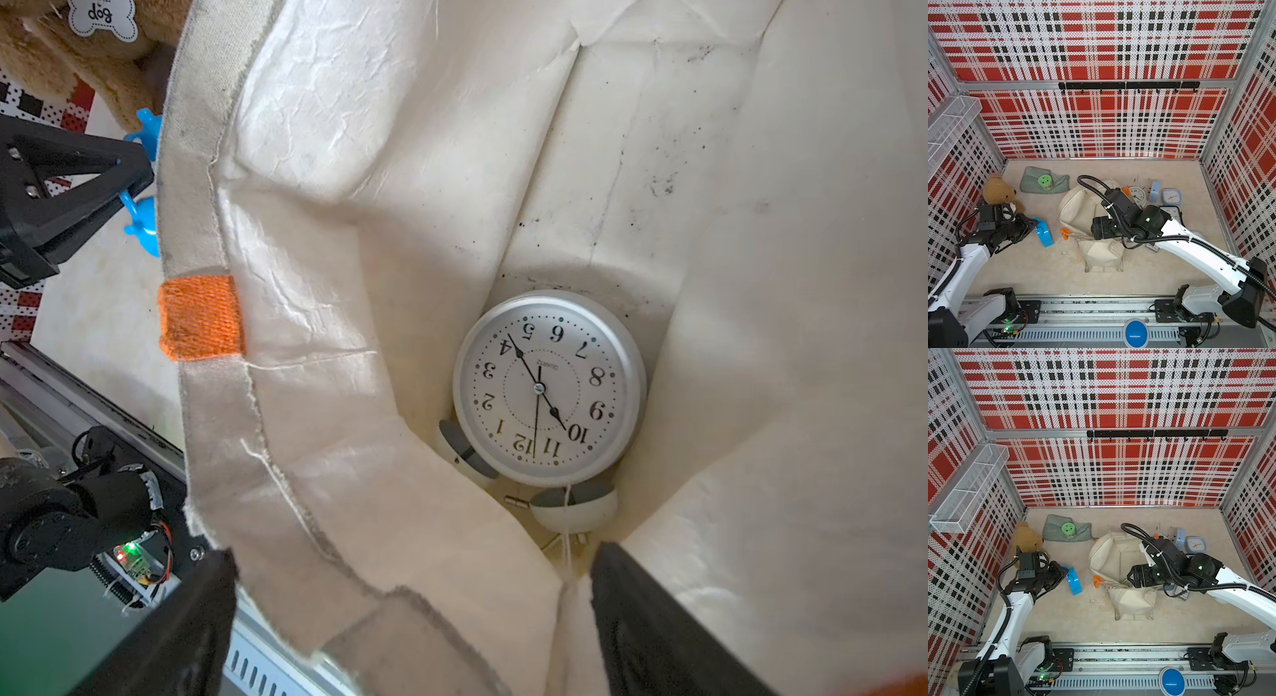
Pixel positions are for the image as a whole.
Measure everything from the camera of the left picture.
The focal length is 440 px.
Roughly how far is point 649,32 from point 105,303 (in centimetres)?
54.1

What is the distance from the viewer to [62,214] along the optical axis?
8.33 inches

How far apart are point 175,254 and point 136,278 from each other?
31.8 centimetres

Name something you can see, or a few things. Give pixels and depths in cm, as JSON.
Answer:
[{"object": "silver twin-bell alarm clock", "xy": [548, 386], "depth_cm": 26.4}]

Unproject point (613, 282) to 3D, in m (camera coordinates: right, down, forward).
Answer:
(0.094, -0.040, 0.298)

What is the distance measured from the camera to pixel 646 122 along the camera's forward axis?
296mm

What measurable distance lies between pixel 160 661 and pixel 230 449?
0.097 meters

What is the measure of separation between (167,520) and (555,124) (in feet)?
1.490

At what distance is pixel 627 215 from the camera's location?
298mm

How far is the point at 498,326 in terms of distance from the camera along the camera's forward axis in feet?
0.888

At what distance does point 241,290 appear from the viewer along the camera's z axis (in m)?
0.180

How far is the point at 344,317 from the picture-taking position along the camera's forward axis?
20.8cm

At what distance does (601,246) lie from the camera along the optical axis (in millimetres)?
301

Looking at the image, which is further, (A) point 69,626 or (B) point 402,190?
(A) point 69,626

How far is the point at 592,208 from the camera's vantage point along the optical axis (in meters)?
0.303

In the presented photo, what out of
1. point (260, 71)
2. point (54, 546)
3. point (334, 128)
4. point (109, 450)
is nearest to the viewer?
point (260, 71)

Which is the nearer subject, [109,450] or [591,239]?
[591,239]

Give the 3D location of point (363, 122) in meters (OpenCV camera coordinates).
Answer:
(-0.051, -0.107, 0.213)
